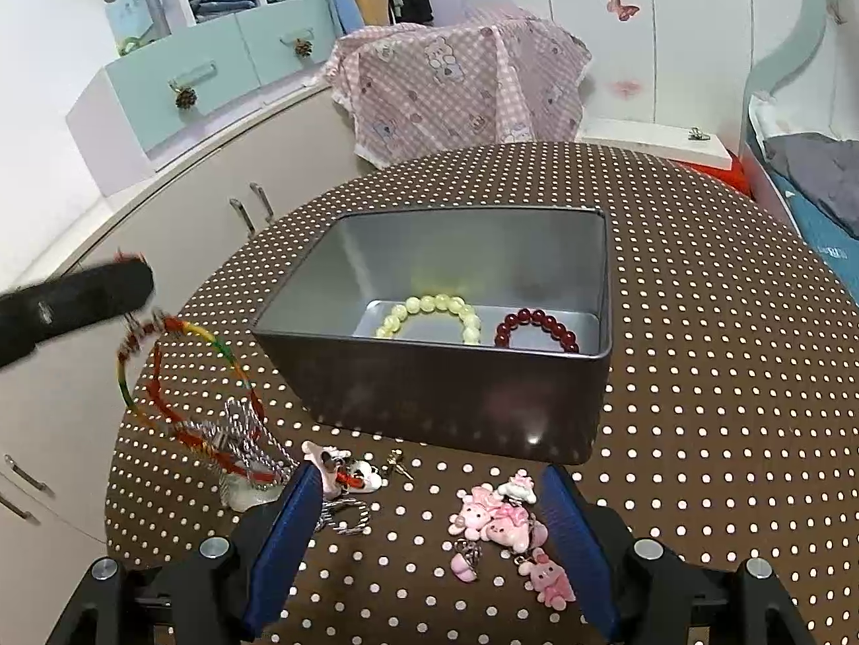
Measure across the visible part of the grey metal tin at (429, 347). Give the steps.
Physical size ≈ 11.4 cm
Endpoints: (417, 442), (448, 204)
Size in pixels = sqrt((448 - 417)^2 + (442 - 204)^2) = 240 px
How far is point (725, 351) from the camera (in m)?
0.176
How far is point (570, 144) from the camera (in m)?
0.373
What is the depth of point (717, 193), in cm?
27.0
